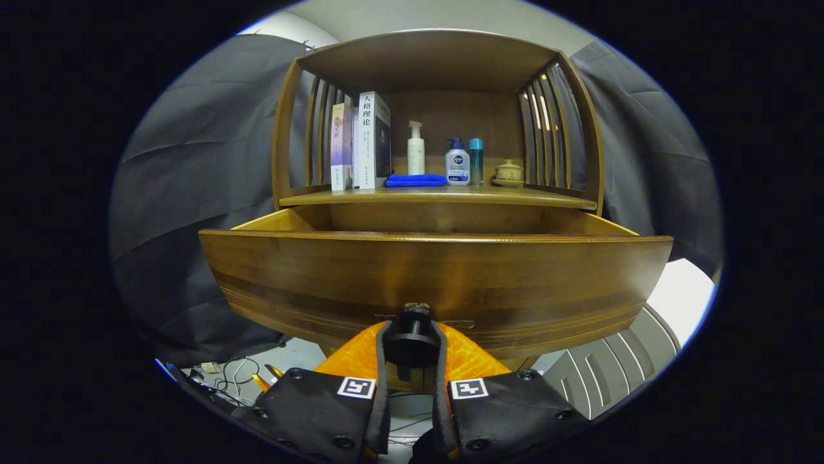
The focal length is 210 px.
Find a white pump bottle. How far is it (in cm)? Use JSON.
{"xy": [416, 149], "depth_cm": 48.3}
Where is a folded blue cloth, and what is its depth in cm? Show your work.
Position in the image: (415, 182)
Endpoints: (385, 180), (447, 180)
Apparent span = 447 - 385 = 62 px
Actual span: about 13.8 cm
Distance from the camera = focal length * actual span / apparent span = 210 * 13.8 / 62 = 46.7 cm
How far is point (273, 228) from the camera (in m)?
0.267
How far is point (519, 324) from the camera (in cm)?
14.4
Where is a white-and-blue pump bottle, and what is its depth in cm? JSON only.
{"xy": [457, 162], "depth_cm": 47.9}
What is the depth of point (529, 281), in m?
0.131
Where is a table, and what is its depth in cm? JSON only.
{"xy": [438, 195], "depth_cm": 27.3}
